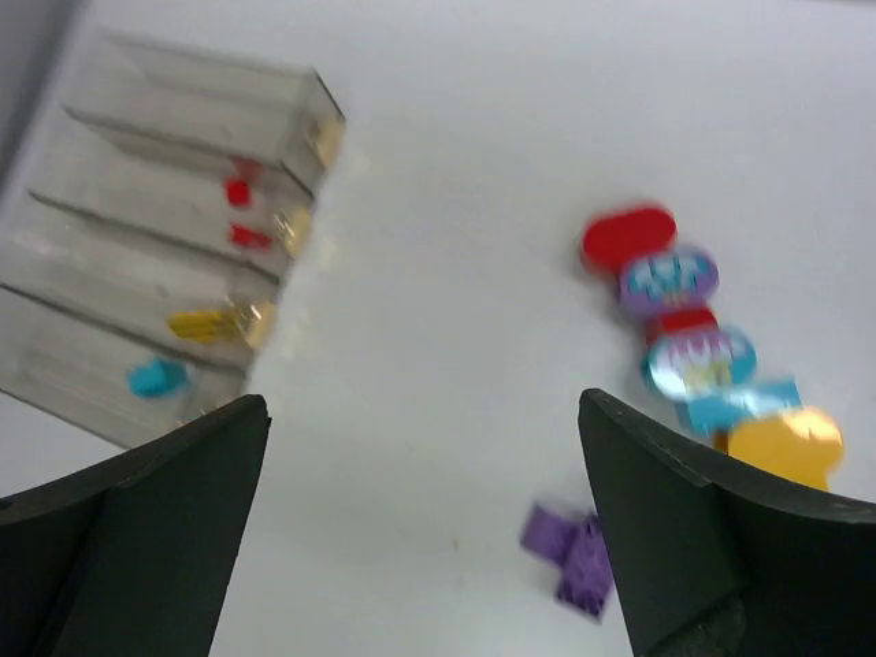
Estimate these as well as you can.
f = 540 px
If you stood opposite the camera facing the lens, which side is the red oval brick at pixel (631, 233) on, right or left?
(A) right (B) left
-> B
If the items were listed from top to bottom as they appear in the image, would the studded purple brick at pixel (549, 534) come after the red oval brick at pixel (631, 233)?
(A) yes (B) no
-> A
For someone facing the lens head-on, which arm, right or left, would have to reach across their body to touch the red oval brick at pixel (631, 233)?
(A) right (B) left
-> A
